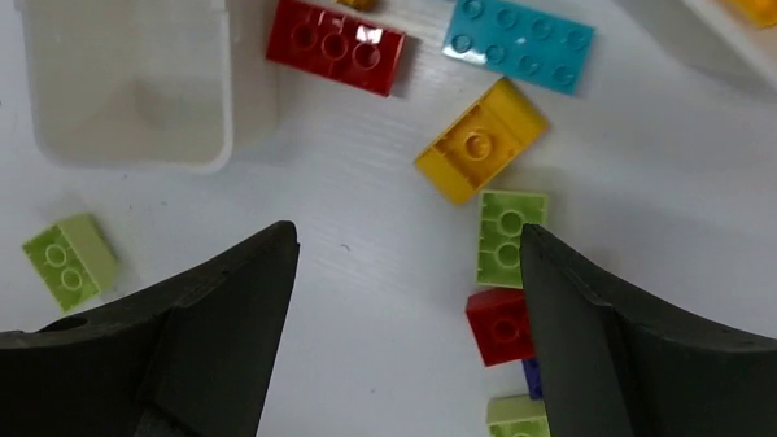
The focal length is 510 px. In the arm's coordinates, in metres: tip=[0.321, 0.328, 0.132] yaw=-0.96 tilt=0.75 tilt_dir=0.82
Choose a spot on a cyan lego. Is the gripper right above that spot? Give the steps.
Cyan lego: pixel (540, 48)
Spot straight below the gripper: (454, 180)
Error right in the image ≈ 0.039 m
Error up in the image ≈ 0.061 m
Image right, in the arm's axes = (cos(yaw), sin(yaw)) = (cos(-0.96), sin(-0.96)) = (0.574, -0.819)
Image up, in the arm's axes = (-sin(yaw), cos(yaw)) = (0.819, 0.574)
Move = error right × image right + error up × image up = 0.039 × (0.574, -0.819) + 0.061 × (0.819, 0.574) = (0.072, 0.003) m
Target = tip + move = (0.321, 0.328) + (0.072, 0.003) = (0.393, 0.331) m
Length of the move = √(0.072² + 0.003²) = 0.072 m
Lined up (within 0.02 m)? 0.072 ≥ 0.02, so no
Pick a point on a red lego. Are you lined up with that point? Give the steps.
Red lego: pixel (321, 42)
Spot straight below the gripper: (454, 180)
Error right in the image ≈ -0.063 m
Error up in the image ≈ 0.065 m
Image right, in the arm's axes = (cos(yaw), sin(yaw)) = (cos(-0.96), sin(-0.96)) = (0.574, -0.819)
Image up, in the arm's axes = (-sin(yaw), cos(yaw)) = (0.819, 0.574)
Move = error right × image right + error up × image up = -0.063 × (0.574, -0.819) + 0.065 × (0.819, 0.574) = (0.017, 0.089) m
Target = tip + move = (0.321, 0.328) + (0.017, 0.089) = (0.338, 0.417) m
Length of the move = √(0.017² + 0.089²) = 0.091 m
Lined up (within 0.02 m)? 0.091 ≥ 0.02, so no
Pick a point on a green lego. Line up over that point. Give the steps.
Green lego: pixel (70, 256)
Spot straight below the gripper: (454, 180)
Error right in the image ≈ -0.217 m
Error up in the image ≈ -0.051 m
Image right, in the arm's axes = (cos(yaw), sin(yaw)) = (cos(-0.96), sin(-0.96)) = (0.574, -0.819)
Image up, in the arm's axes = (-sin(yaw), cos(yaw)) = (0.819, 0.574)
Move = error right × image right + error up × image up = -0.217 × (0.574, -0.819) + (-0.051) × (0.819, 0.574) = (-0.166, 0.148) m
Target = tip + move = (0.321, 0.328) + (-0.166, 0.148) = (0.155, 0.476) m
Length of the move = √((-0.166)² + 0.148²) = 0.222 m
Lined up to begin with (within 0.02 m)? 0.222 ≥ 0.02, so no
